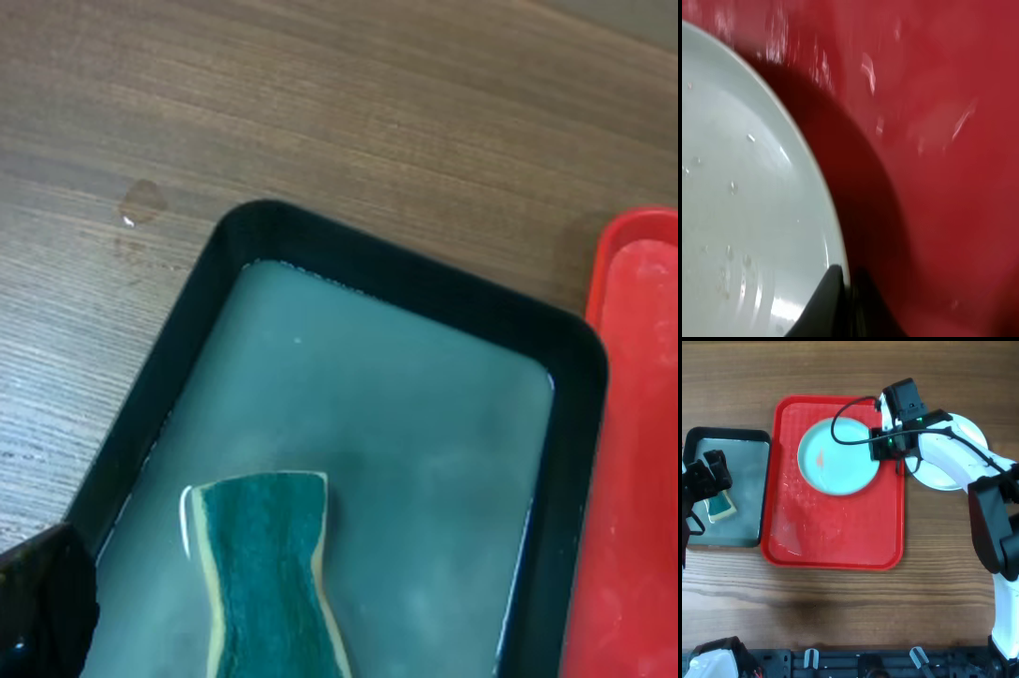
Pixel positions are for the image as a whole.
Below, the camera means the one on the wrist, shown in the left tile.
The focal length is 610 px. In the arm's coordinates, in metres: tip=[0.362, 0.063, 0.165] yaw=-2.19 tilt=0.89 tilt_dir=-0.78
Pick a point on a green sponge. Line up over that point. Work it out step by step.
Green sponge: pixel (266, 577)
Going straight down, the gripper lands at: (317, 588)
Error right in the image ≈ -0.019 m
Error up in the image ≈ 0.004 m
Image right, in the arm's axes = (cos(yaw), sin(yaw)) = (cos(-2.19), sin(-2.19)) = (-0.580, -0.814)
Image up, in the arm's axes = (-sin(yaw), cos(yaw)) = (0.814, -0.580)
Move = error right × image right + error up × image up = -0.019 × (-0.580, -0.814) + 0.004 × (0.814, -0.580) = (0.014, 0.013) m
Goal = tip + move = (0.362, 0.063) + (0.014, 0.013) = (0.376, 0.076) m
Length of the move = √(0.014² + 0.013²) = 0.019 m
Lined up before moving (within 0.02 m)? 0.019 < 0.02, so yes
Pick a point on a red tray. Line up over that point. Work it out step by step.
Red tray: pixel (652, 415)
Going straight down, the gripper lands at: (317, 588)
Error right in the image ≈ 0.171 m
Error up in the image ≈ 0.087 m
Image right, in the arm's axes = (cos(yaw), sin(yaw)) = (cos(-2.19), sin(-2.19)) = (-0.580, -0.814)
Image up, in the arm's axes = (-sin(yaw), cos(yaw)) = (0.814, -0.580)
Move = error right × image right + error up × image up = 0.171 × (-0.580, -0.814) + 0.087 × (0.814, -0.580) = (-0.028, -0.190) m
Goal = tip + move = (0.362, 0.063) + (-0.028, -0.190) = (0.334, -0.127) m
Length of the move = √((-0.028)² + (-0.190)²) = 0.192 m
Lined up before moving (within 0.02 m)? 0.192 ≥ 0.02, so no
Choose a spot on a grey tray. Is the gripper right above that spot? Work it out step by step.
Grey tray: pixel (398, 394)
Going straight down, the gripper lands at: (317, 588)
Error right in the image ≈ 0.036 m
Error up in the image ≈ 0.088 m
Image right, in the arm's axes = (cos(yaw), sin(yaw)) = (cos(-2.19), sin(-2.19)) = (-0.580, -0.814)
Image up, in the arm's axes = (-sin(yaw), cos(yaw)) = (0.814, -0.580)
Move = error right × image right + error up × image up = 0.036 × (-0.580, -0.814) + 0.088 × (0.814, -0.580) = (0.051, -0.080) m
Goal = tip + move = (0.362, 0.063) + (0.051, -0.080) = (0.413, -0.017) m
Length of the move = √(0.051² + (-0.080)²) = 0.095 m
Lined up (within 0.02 m)? 0.095 ≥ 0.02, so no
